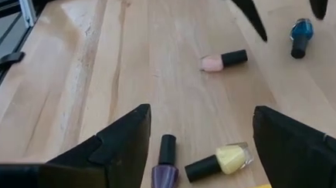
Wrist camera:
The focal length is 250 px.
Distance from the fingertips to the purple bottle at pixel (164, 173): 14.1 centimetres.
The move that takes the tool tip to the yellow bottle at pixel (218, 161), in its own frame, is 2.7 centimetres to the right, 9.8 centimetres down and 8.4 centimetres forward.
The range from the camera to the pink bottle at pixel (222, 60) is 31.3 centimetres.
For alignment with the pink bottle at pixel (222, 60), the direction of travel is right.
